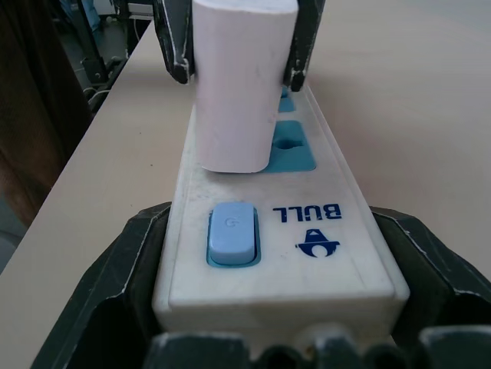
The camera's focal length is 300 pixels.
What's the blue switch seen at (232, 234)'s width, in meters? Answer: Just about 0.012 m.
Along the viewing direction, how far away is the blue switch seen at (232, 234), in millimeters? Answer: Roughly 72 mm.
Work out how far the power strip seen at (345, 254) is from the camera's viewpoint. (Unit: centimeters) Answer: Depth: 7.1 cm.
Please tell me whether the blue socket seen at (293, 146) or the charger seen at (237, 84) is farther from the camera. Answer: The blue socket is farther.
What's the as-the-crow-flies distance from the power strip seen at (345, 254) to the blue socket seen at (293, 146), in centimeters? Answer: That's roughly 4.7 cm.
